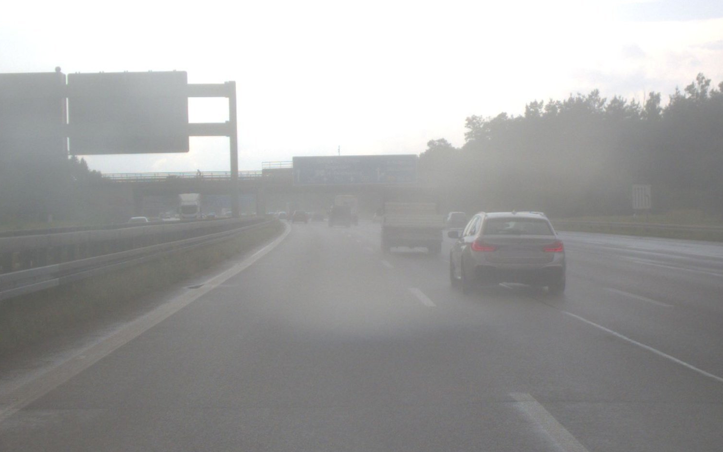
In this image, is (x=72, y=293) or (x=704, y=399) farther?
(x=72, y=293)

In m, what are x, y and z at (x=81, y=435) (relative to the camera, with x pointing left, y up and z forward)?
(1.89, -1.41, 11.18)

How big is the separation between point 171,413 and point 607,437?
10.7 feet

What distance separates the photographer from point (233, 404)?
502 inches

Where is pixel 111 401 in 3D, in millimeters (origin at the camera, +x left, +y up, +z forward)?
(1957, -1362, 12932)

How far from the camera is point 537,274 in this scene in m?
27.6

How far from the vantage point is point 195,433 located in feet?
36.3

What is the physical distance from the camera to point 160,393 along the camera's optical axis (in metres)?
13.5

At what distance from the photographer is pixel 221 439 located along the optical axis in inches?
432

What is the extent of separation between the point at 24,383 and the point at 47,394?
1.12m

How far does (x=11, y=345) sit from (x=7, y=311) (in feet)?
9.26

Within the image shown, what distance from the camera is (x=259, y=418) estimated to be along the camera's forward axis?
39.7ft

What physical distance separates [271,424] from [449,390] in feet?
8.16

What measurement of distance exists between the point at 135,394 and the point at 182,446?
3.04 m

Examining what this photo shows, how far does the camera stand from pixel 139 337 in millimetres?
18978

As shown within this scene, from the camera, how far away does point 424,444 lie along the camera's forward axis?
1045 centimetres

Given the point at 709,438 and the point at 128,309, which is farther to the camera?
the point at 128,309

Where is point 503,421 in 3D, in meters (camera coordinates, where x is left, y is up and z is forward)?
(-1.02, -1.39, 11.83)

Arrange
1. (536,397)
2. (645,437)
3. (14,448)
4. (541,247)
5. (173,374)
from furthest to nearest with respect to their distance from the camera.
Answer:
(541,247)
(173,374)
(536,397)
(645,437)
(14,448)

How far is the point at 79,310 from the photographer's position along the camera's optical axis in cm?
2149

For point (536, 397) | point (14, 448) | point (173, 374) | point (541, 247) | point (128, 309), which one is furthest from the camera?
point (541, 247)

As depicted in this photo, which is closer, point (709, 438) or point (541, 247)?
point (709, 438)

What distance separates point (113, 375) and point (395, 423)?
4.24 m
